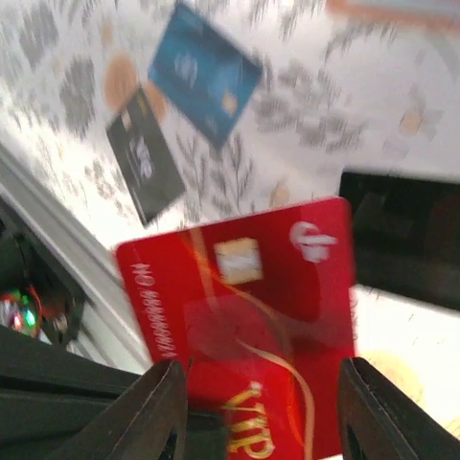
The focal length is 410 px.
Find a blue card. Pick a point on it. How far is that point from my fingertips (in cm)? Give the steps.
Where the fingertips would meet: at (266, 380), depth ≈ 9.5 cm
Blue card: at (205, 67), depth ≈ 24.1 cm
Ahead = object depth − fingertip depth = 24.1 − 9.5 = 14.6 cm
Right of the fingertips ≈ -3.3 cm
Down from the fingertips ≈ -13.1 cm
Straight-line distance = √(ahead² + right² + down²) = √(14.6² + (-3.3)² + (-13.1)²) = 19.9 cm
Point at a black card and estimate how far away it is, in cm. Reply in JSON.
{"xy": [449, 244], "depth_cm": 16.6}
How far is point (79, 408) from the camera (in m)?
0.100
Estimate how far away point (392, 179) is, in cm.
17.8
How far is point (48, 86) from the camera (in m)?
0.360
